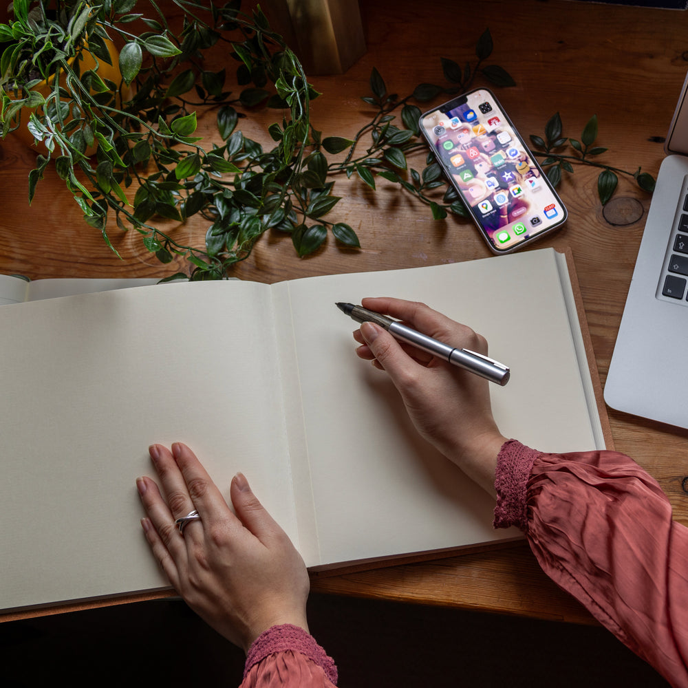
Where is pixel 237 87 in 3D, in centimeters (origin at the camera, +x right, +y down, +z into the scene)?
(-14, -33, 75)

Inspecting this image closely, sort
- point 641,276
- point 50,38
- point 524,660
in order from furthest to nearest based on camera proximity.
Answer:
1. point 524,660
2. point 641,276
3. point 50,38

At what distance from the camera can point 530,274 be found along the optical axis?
0.65m

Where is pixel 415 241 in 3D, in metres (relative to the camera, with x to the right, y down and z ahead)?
(0.09, -0.12, 0.69)

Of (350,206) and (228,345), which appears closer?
(228,345)

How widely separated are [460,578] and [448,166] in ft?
1.53

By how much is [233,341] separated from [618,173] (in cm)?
51

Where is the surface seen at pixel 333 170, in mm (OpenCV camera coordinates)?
(-13, -214, 708)

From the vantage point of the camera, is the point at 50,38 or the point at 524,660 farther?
the point at 524,660

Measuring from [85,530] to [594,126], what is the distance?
722 mm

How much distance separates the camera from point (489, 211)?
0.68m

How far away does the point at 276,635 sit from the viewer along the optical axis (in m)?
0.52

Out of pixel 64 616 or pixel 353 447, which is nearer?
pixel 353 447

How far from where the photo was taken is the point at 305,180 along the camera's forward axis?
65 cm

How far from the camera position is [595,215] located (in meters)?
0.69

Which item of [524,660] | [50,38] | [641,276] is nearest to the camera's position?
[50,38]

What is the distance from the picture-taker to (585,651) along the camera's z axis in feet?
3.73

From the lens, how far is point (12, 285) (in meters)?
0.65

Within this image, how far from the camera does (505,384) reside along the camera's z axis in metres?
0.55

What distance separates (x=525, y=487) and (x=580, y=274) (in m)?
0.27

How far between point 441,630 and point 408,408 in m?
0.78

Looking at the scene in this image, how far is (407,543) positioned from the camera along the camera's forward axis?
0.57 m

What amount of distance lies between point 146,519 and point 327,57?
58 centimetres
